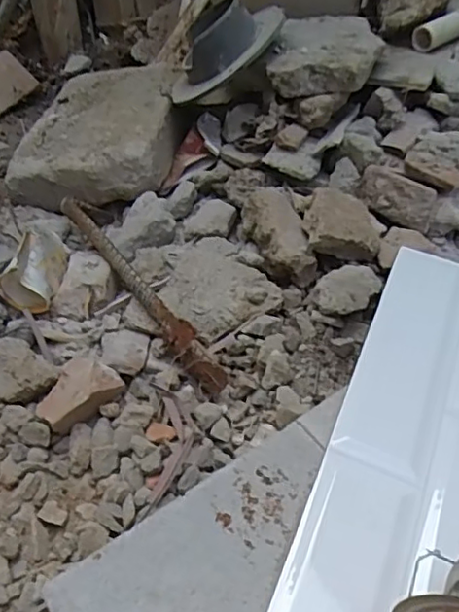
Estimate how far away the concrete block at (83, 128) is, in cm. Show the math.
Opposite edges: (21, 139), (180, 139)
Actual size ~ 21.8 cm
Size in pixels = 180 - 21 = 159 px
Focal length ~ 600 px
Depth = focal length * actual size / size in pixels = 600 * 21.8 / 159 = 82.3 cm
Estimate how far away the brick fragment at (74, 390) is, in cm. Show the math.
Opposite edges: (50, 429), (111, 368)
Actual size ~ 8.1 cm
Size in pixels = sqrt((111 - 50)**2 + (429 - 368)**2) = 86 px
Depth = focal length * actual size / size in pixels = 600 * 8.1 / 86 = 56.5 cm
